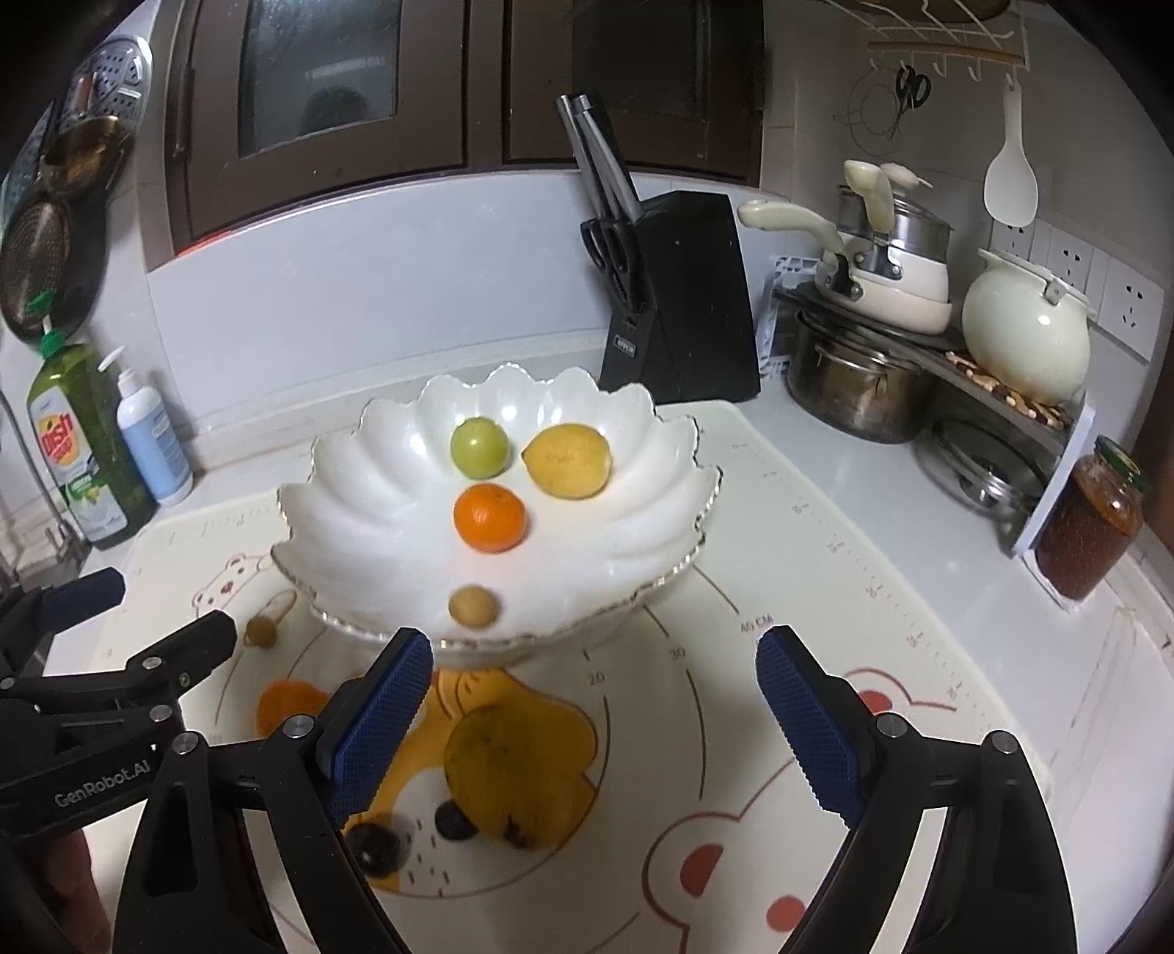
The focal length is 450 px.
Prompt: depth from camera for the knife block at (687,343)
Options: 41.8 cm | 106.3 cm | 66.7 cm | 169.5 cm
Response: 41.8 cm

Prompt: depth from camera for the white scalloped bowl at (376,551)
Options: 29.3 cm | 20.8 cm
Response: 29.3 cm

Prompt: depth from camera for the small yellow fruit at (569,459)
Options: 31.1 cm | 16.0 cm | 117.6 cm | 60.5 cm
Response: 31.1 cm

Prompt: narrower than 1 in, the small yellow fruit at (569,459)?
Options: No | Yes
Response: No

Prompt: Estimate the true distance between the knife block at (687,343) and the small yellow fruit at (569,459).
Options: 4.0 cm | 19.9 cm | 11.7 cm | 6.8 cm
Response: 19.9 cm

